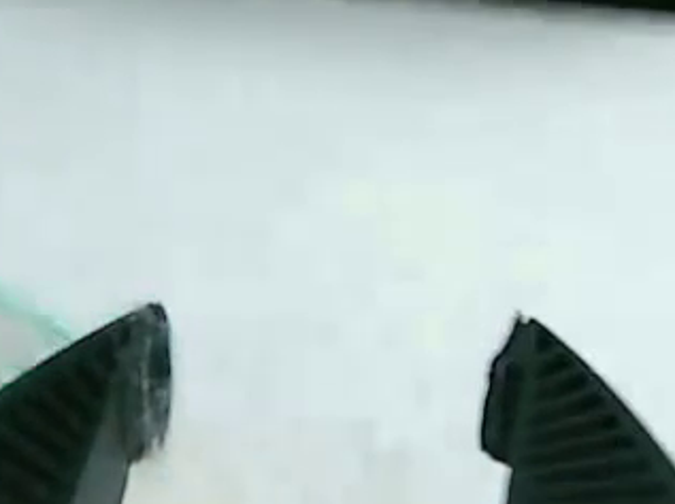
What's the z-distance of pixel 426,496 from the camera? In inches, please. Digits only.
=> 14
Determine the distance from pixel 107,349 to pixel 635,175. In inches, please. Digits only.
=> 14
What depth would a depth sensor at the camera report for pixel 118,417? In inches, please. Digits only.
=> 5
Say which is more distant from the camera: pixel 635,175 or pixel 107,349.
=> pixel 635,175
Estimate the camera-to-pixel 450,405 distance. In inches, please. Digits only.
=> 15
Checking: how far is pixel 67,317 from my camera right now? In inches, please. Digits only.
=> 15
